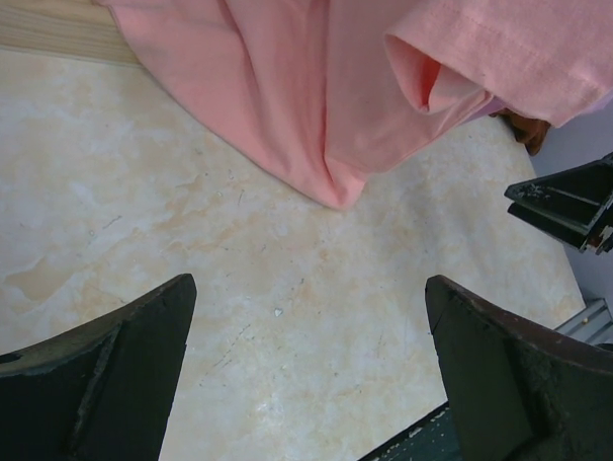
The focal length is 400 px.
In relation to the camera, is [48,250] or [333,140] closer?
[48,250]

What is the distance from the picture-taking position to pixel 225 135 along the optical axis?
411 mm

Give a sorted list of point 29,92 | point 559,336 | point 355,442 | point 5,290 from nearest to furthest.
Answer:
point 559,336
point 5,290
point 29,92
point 355,442

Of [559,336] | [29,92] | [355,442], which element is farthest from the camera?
[355,442]

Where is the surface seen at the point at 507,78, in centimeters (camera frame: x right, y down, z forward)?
(11.1, -8.4, 21.6)

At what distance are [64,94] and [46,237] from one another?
12.9 centimetres

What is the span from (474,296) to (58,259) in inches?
12.18

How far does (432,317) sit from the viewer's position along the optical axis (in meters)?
0.14

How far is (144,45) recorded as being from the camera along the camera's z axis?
1.170 ft

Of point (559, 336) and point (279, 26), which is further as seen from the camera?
point (279, 26)

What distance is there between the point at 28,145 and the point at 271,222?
0.22 m

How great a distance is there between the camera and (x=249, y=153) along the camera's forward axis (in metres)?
0.42

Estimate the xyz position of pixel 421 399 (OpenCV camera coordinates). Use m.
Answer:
(0.133, 0.196, 0.453)

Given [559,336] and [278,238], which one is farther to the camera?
[278,238]

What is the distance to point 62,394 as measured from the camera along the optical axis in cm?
7.1

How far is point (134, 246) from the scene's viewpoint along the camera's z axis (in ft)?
1.11

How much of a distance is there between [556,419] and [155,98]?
404 mm

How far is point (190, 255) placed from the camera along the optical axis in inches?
14.23

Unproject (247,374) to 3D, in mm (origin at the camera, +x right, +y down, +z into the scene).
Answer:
(-54, 131, 359)

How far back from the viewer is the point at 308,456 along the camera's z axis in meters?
0.37

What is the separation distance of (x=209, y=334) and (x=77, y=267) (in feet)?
0.40

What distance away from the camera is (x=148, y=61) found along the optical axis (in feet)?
1.23

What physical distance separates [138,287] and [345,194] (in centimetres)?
23.9
